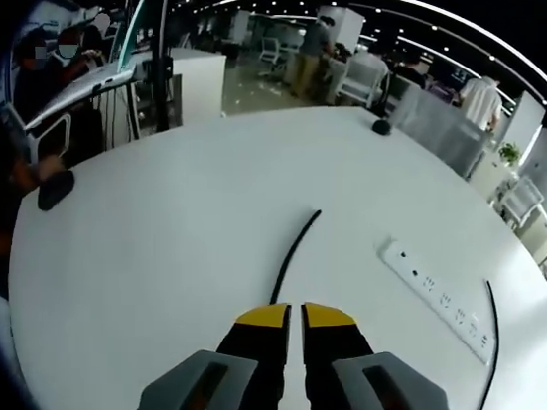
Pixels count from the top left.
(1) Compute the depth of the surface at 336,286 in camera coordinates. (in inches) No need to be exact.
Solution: about 9 inches
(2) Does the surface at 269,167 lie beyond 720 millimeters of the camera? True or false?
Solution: false
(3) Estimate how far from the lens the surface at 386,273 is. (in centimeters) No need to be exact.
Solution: about 24 centimeters
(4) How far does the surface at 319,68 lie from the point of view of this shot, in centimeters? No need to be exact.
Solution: about 272 centimeters
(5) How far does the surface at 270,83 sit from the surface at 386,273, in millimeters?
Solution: about 3965 millimeters
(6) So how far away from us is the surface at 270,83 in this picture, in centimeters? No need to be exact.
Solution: about 344 centimeters
